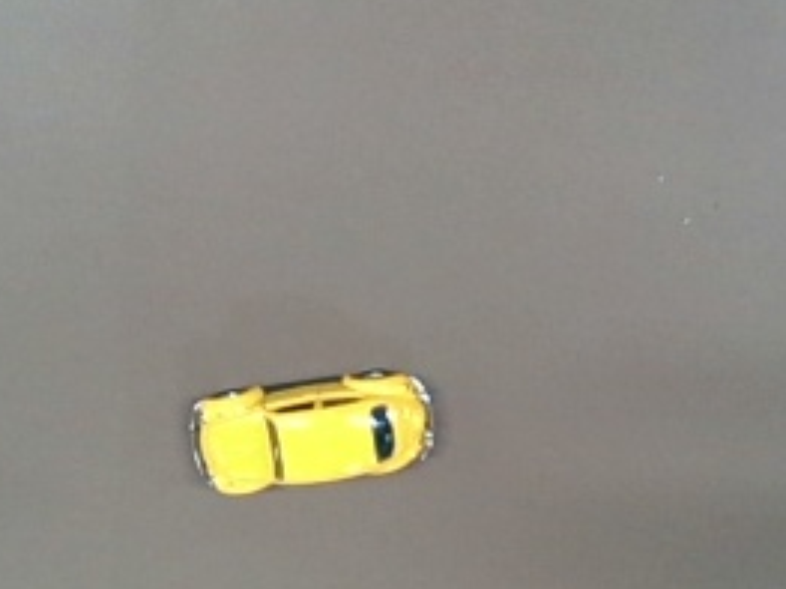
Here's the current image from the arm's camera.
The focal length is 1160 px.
From where the picture was taken, the yellow beetle car is about 52.1 cm away.
The overall length of the yellow beetle car works out to 11.3 cm.
To grasp the yellow beetle car, the gripper must open about 4.7 cm.
